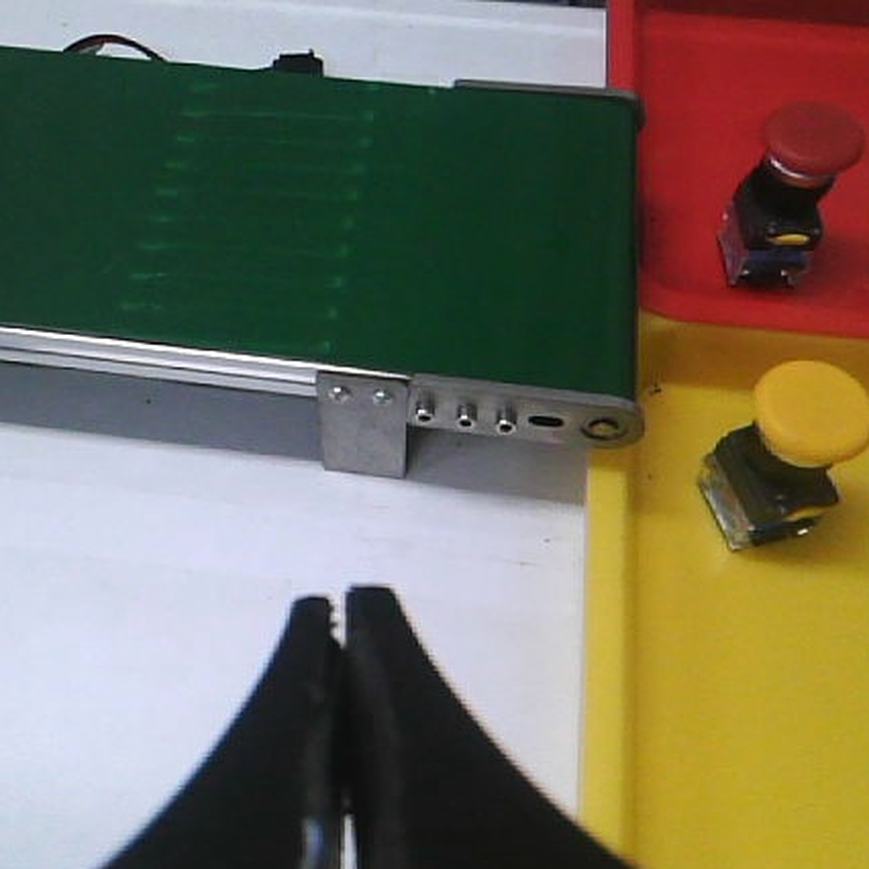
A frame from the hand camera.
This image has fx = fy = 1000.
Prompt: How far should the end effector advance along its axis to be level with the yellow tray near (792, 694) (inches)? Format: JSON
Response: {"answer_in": 7.6}

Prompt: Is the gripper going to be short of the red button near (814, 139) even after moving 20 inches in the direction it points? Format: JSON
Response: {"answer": false}

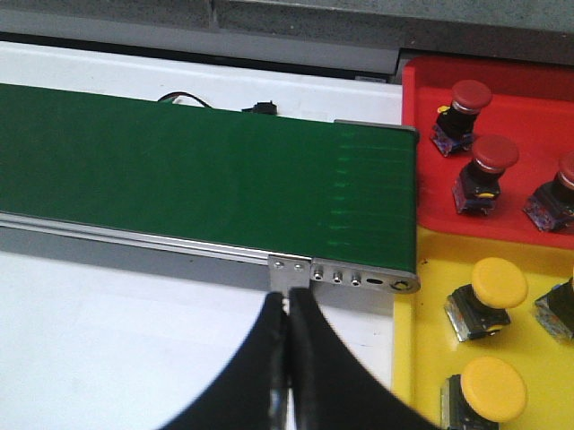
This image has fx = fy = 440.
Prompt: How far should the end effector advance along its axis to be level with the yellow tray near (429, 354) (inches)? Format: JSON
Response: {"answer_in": 7.5}

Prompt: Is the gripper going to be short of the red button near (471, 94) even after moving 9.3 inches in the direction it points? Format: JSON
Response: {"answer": true}

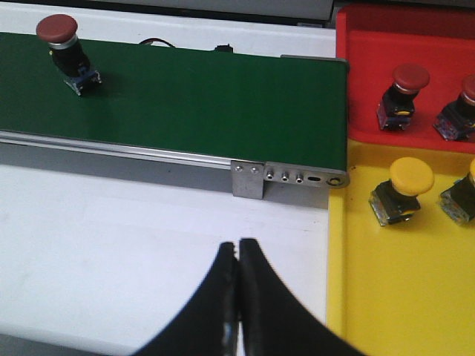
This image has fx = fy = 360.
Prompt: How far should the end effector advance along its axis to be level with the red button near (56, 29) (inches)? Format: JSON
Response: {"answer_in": 10.7}

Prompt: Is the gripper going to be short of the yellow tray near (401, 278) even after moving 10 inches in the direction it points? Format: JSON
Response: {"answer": false}

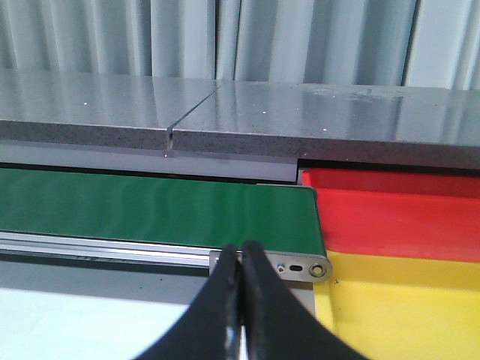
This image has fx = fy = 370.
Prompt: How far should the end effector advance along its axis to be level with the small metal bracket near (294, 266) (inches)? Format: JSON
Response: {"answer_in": 7.6}

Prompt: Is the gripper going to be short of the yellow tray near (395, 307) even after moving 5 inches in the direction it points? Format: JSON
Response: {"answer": true}

